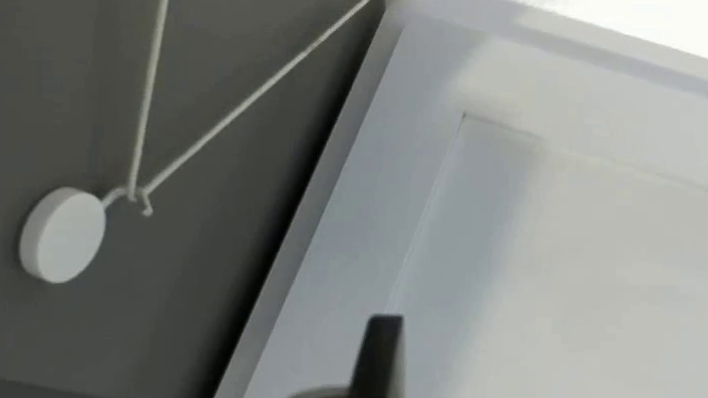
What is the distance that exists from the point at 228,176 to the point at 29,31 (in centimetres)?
15.6

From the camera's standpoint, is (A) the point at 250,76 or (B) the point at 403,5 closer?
(A) the point at 250,76

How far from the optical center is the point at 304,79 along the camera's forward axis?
0.433 m

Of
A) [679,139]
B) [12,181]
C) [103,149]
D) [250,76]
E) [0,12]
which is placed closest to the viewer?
[0,12]

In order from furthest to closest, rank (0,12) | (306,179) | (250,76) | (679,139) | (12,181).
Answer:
1. (306,179)
2. (679,139)
3. (250,76)
4. (12,181)
5. (0,12)

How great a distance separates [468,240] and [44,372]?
0.229 m

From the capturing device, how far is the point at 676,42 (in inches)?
31.08

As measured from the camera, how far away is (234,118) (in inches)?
14.76

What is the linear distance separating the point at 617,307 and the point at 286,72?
222 millimetres

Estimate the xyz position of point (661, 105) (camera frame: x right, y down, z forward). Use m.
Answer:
(0.188, -0.058, 0.435)

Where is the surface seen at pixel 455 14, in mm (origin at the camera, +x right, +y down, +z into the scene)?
(67, -119, 483)

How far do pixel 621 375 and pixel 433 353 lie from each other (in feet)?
0.343

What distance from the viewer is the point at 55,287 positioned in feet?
0.947

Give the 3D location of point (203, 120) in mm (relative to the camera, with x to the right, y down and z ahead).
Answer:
(-66, -34, 348)

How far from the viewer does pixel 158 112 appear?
1.032 feet

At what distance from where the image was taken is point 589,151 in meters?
0.432

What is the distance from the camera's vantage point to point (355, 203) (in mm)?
449

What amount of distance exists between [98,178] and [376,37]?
0.246m

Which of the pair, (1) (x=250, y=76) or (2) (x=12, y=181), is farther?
(1) (x=250, y=76)

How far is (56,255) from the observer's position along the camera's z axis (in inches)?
10.77

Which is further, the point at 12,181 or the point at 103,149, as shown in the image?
the point at 103,149

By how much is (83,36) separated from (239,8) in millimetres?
96

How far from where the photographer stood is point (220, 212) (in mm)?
393
